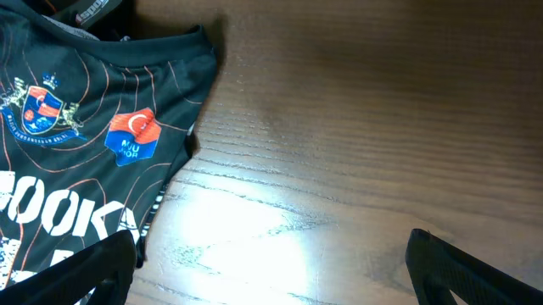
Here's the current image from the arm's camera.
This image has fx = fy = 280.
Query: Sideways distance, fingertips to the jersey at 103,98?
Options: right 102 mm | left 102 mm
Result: left 102 mm
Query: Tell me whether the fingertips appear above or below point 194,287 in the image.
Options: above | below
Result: above
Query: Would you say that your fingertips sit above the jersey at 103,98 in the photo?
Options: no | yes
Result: no
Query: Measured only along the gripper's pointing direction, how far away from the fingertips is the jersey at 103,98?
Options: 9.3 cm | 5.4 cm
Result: 9.3 cm
